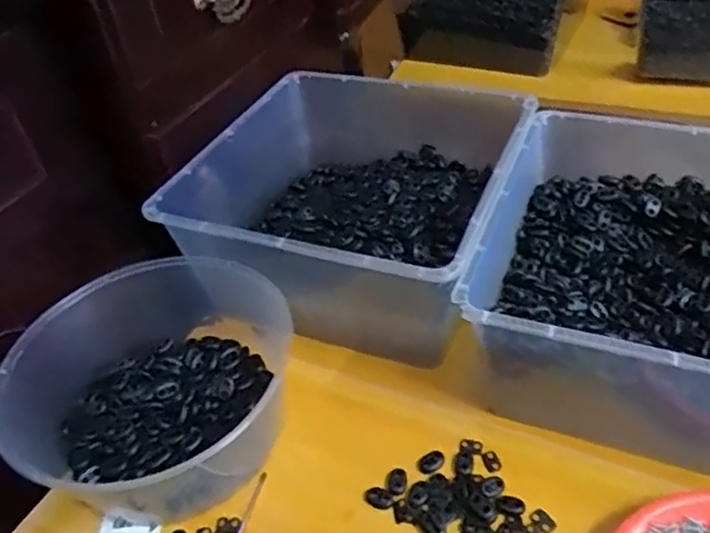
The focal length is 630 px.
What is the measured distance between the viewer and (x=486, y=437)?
52.2 cm

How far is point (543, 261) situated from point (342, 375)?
0.209 meters

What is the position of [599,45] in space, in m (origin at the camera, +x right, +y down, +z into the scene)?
(0.401, -0.361, 1.018)

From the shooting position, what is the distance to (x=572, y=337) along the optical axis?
0.413m

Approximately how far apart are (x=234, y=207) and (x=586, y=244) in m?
0.363

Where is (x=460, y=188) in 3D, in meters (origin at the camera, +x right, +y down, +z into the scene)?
(0.115, -0.086, 0.688)

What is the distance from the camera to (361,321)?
0.637 metres

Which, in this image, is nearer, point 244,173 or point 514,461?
point 514,461

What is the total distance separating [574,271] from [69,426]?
0.463m

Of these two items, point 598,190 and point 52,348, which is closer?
point 52,348

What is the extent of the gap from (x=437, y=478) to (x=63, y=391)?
0.329 meters

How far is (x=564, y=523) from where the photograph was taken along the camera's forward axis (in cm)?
46.0

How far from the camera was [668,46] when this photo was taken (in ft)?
3.175

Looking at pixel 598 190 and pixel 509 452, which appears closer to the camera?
pixel 509 452

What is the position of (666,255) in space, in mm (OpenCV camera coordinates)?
(294, -11, 585)

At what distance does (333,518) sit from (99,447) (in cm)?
20.5

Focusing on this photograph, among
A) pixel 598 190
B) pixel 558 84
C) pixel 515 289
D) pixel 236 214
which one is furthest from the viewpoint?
pixel 558 84

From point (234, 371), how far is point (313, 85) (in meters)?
0.366

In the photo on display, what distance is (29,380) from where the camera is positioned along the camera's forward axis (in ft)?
1.745

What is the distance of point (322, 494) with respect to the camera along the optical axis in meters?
0.504

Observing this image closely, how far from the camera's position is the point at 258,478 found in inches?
20.31

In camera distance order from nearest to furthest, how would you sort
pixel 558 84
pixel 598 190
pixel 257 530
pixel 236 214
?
pixel 257 530
pixel 598 190
pixel 236 214
pixel 558 84

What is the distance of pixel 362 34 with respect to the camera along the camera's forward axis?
1.810 meters
